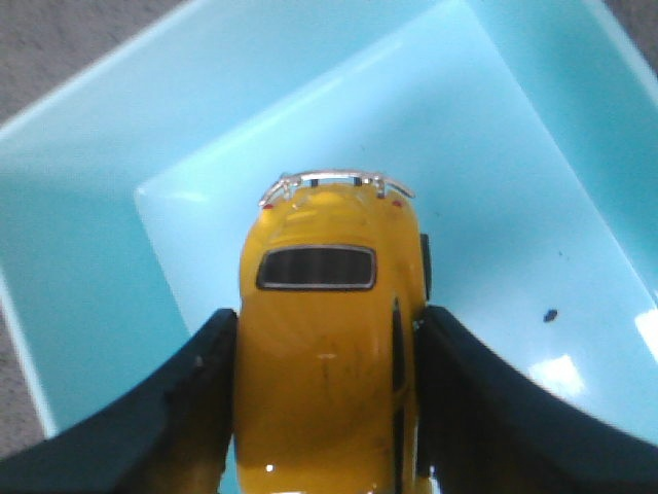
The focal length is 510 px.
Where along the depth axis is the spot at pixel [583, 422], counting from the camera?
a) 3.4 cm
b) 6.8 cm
b)
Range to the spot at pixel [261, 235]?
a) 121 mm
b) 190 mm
a)
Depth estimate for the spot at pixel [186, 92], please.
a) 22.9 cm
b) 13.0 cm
a)
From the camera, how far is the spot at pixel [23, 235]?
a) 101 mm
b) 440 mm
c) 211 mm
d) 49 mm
c)
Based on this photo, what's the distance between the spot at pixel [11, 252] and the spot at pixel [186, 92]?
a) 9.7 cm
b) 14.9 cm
a)
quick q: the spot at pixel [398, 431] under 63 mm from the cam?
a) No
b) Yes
a)
